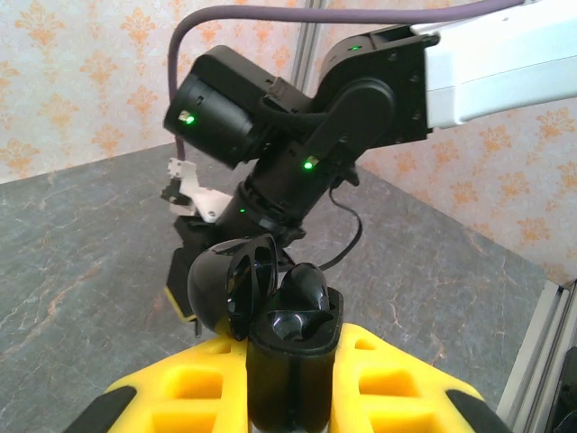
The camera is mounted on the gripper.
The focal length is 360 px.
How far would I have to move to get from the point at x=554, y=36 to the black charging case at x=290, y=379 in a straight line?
~0.221 m
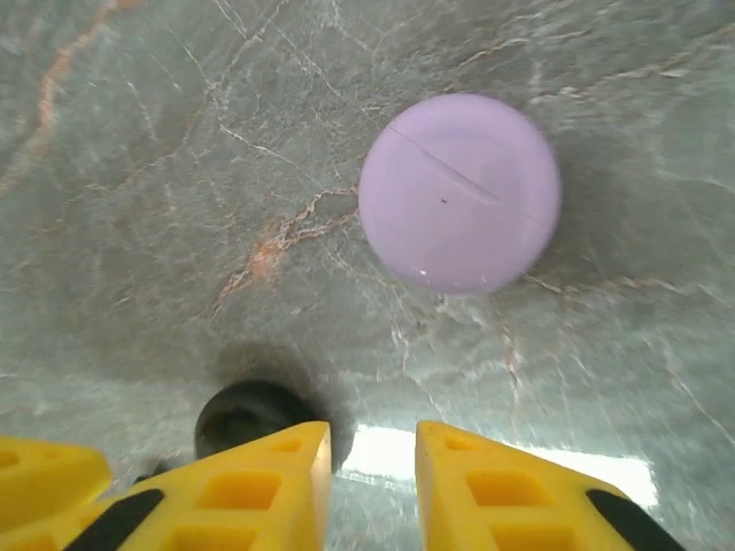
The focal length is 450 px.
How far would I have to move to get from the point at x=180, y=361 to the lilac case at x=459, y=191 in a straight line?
~0.131 m
